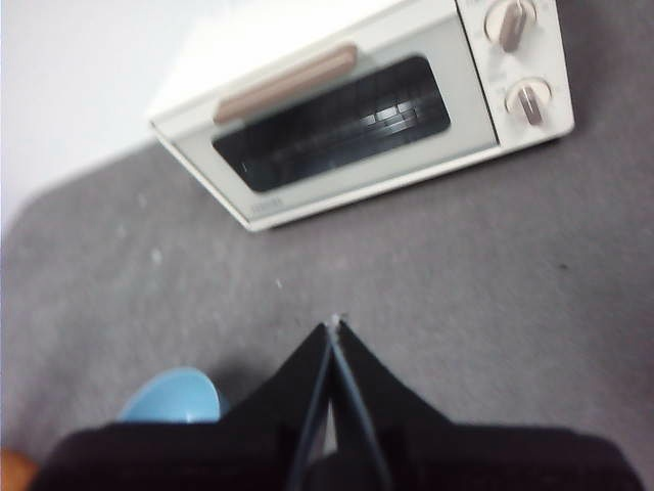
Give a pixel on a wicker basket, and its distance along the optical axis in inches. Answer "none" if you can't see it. none
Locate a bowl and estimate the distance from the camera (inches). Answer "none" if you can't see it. (175,397), 17.0 in
